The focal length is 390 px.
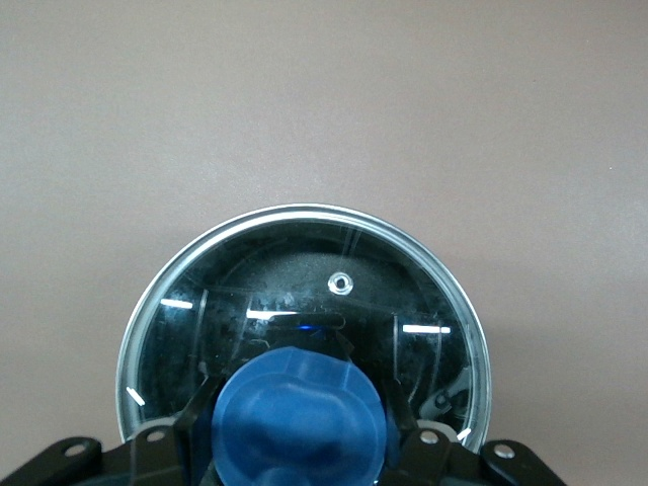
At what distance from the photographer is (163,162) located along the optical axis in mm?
266

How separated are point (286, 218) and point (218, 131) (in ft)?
0.407

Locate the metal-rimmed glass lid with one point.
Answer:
(405, 304)

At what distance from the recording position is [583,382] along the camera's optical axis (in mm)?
271

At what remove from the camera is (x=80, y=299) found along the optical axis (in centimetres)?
26.3

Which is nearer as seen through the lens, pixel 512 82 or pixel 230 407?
pixel 230 407

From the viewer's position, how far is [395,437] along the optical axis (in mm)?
123

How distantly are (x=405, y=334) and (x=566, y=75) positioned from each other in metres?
0.223

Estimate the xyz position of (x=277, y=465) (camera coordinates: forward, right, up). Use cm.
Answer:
(13.4, -1.7, -7.5)

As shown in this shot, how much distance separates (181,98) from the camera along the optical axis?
266mm

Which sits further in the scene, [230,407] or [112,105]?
[112,105]

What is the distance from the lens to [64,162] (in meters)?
0.264

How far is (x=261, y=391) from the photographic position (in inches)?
5.35

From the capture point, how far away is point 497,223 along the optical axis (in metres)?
0.270

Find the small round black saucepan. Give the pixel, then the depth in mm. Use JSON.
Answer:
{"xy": [294, 273], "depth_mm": 196}

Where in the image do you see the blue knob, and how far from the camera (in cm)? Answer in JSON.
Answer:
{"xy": [301, 415], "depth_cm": 13.6}

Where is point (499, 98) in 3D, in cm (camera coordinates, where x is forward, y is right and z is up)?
(27.1, 12.0, 10.4)

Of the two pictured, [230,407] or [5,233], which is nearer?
[230,407]

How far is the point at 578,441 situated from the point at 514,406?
5.1cm

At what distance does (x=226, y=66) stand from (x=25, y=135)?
0.143 meters
